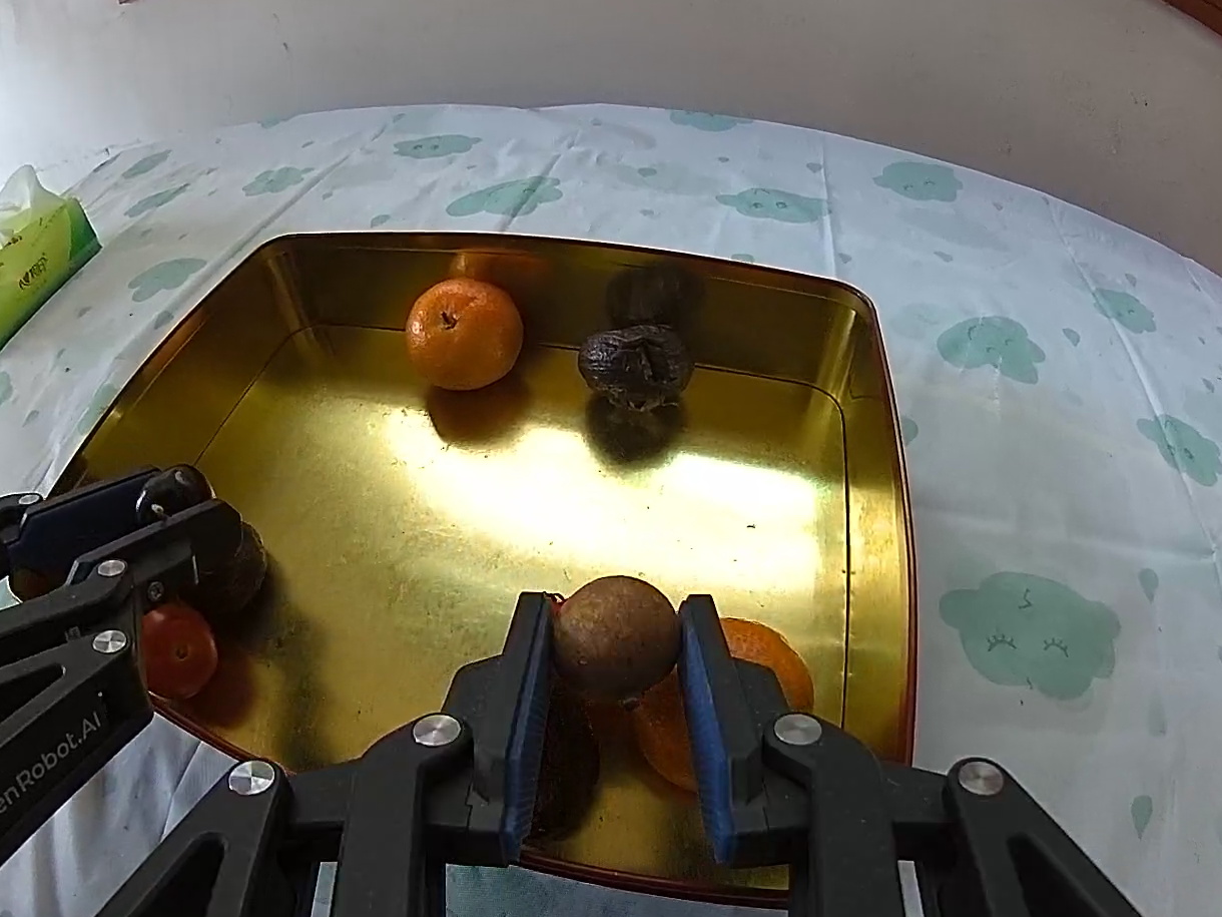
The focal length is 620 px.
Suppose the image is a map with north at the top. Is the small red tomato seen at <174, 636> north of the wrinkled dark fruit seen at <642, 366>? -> no
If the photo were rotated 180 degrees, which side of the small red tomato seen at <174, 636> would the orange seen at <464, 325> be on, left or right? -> left
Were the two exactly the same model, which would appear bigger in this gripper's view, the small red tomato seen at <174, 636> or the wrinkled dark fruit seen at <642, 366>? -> the small red tomato
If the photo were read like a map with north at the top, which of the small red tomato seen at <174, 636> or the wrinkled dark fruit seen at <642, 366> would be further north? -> the wrinkled dark fruit
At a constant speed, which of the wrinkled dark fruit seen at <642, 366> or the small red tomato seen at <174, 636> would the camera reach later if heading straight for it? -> the wrinkled dark fruit
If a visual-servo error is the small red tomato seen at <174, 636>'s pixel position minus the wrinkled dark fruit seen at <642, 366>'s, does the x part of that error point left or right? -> left
